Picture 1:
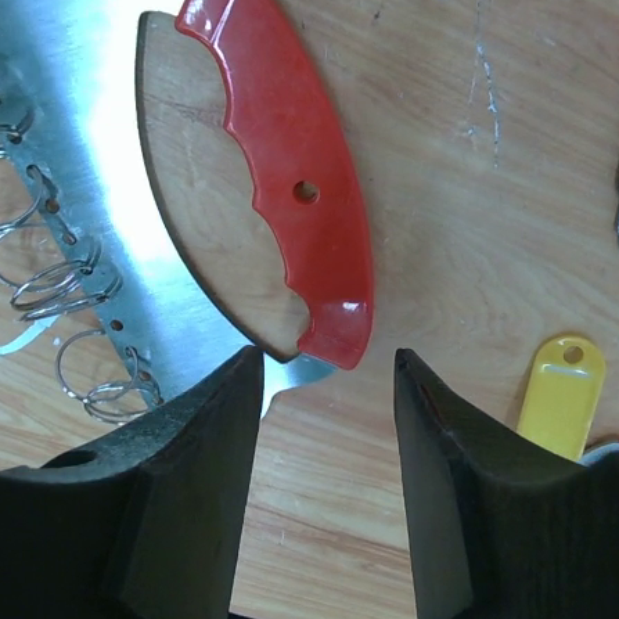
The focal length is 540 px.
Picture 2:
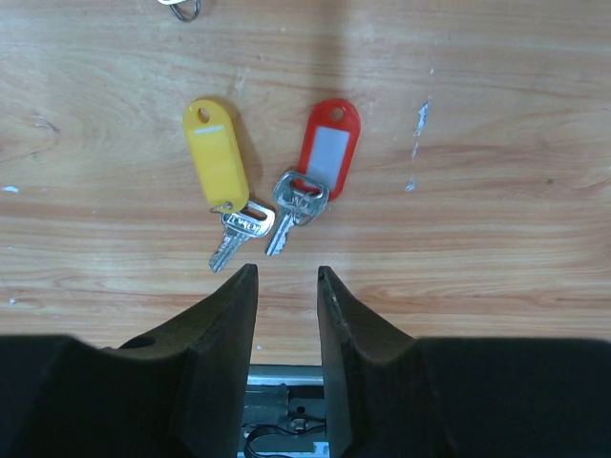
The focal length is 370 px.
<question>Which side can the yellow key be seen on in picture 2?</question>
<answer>left</answer>
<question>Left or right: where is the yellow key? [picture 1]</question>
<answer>right</answer>
